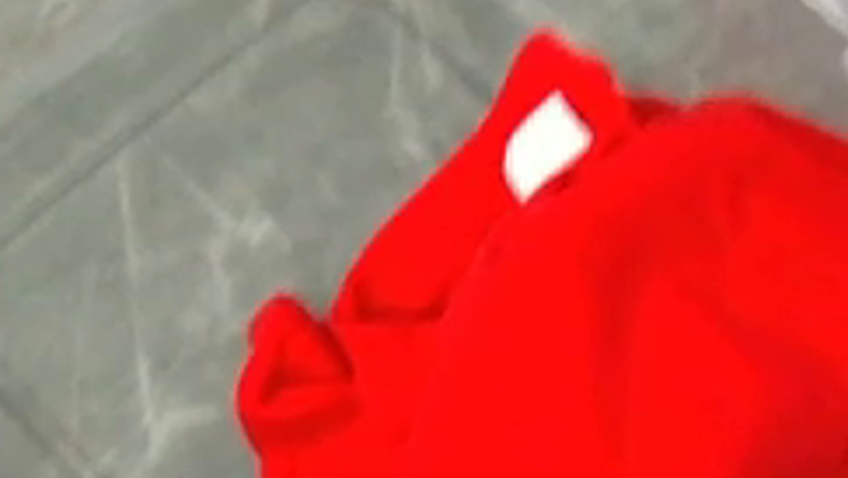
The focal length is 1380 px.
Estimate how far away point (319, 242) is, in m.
0.446
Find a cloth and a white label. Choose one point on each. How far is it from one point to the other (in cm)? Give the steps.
Cloth: at (654, 350), depth ≈ 33.5 cm
White label: at (546, 141), depth ≈ 38.4 cm
Offset in the image plane ≈ 6.5 cm
Depth offset = 38.4 - 33.5 = 4.9 cm
Straight-line distance = √(offset in the image plane² + depth offset²) = √(6.5² + 4.9²) = 8.1 cm
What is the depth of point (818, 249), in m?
0.361
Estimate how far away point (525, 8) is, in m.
0.460
